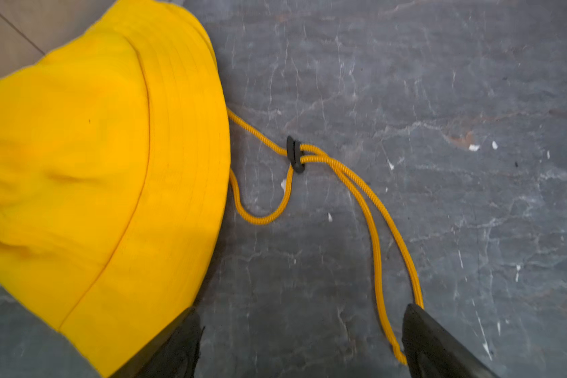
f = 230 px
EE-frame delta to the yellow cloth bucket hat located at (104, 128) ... 12.3 centimetres to the left, 5.8 centimetres up, 8.1 centimetres forward
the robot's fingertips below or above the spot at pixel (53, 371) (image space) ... above
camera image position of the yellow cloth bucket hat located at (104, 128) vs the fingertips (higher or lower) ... higher
